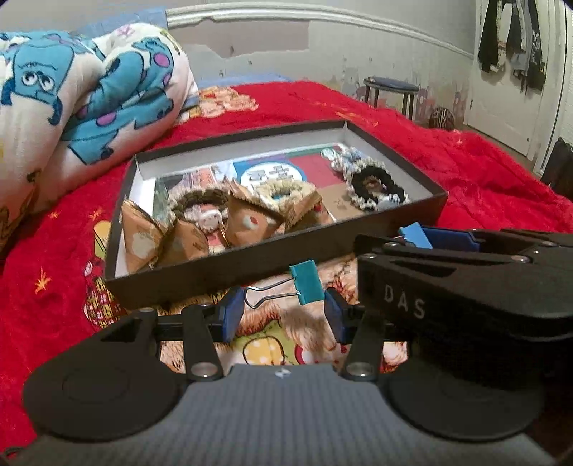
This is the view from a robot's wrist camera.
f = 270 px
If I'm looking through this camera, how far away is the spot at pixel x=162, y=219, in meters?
Around 0.264 m.
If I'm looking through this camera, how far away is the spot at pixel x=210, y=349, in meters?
Around 0.070 m.
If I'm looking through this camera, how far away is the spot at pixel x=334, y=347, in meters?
Around 0.168 m.
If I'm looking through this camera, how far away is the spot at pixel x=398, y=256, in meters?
Around 0.101 m.
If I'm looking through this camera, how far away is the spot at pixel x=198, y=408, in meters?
Around 0.045 m.
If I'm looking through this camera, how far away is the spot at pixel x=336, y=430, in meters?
Around 0.040 m.
